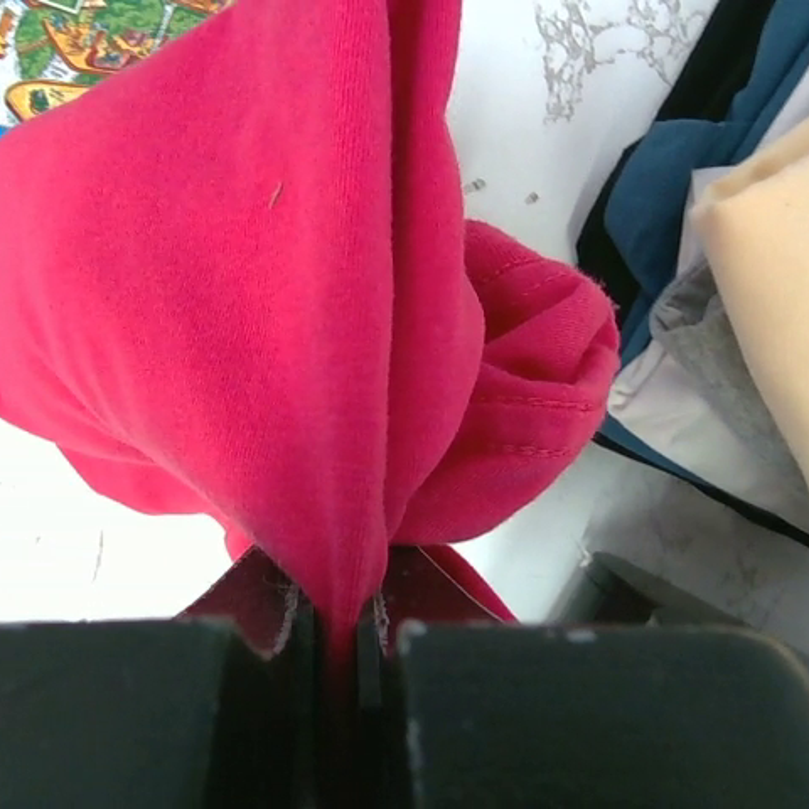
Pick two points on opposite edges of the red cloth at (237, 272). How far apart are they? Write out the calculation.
True span ≈ 10.0 cm
Edge pixels: (103, 82), (427, 543)
Span in the image = sqrt((427 - 103)^2 + (543 - 82)^2) = 563 px
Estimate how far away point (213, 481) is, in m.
0.097
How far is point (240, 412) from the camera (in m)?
0.096
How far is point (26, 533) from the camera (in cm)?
31.3
